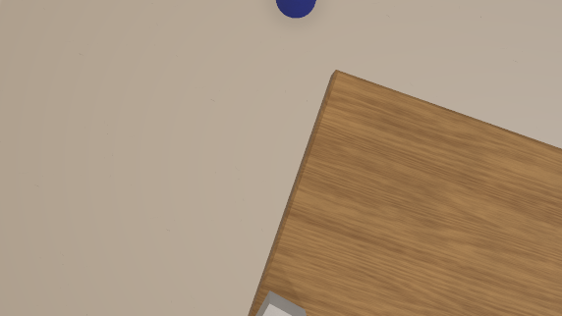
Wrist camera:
nearest to cam (the point at [460, 160]|the point at [196, 266]) = the point at [460, 160]
camera-to-point at [284, 102] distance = 41.9 inches
depth of the point at [126, 144] = 41.7 inches
Euclidean distance the point at [284, 102] to the point at [265, 215] = 10.1 inches
sensor-to-point at [243, 225] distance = 42.0 inches
real distance the point at [109, 37] to the point at [460, 160] = 36.4 inches
